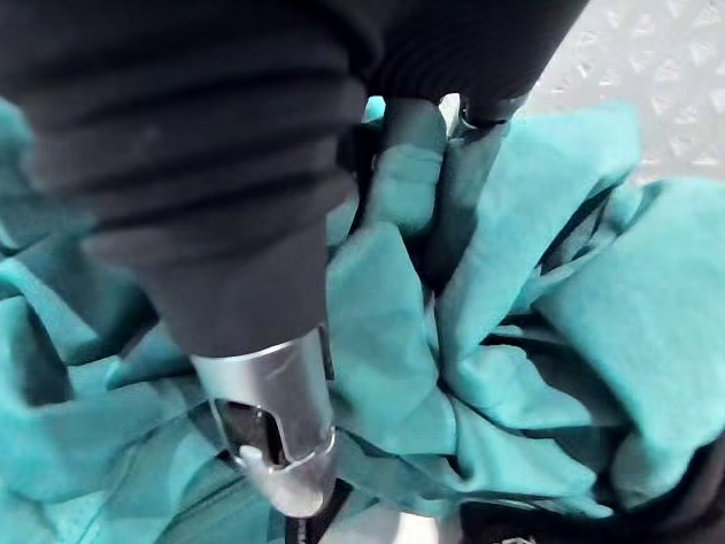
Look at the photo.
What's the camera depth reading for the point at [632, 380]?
I'd estimate 3.4 inches.
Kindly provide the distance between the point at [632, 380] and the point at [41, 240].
Around 5.6 inches.
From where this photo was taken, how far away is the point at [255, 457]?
Approximately 2.6 inches.
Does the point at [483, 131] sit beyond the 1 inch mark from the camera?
Yep
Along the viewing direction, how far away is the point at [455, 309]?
Estimated at 3.5 inches.
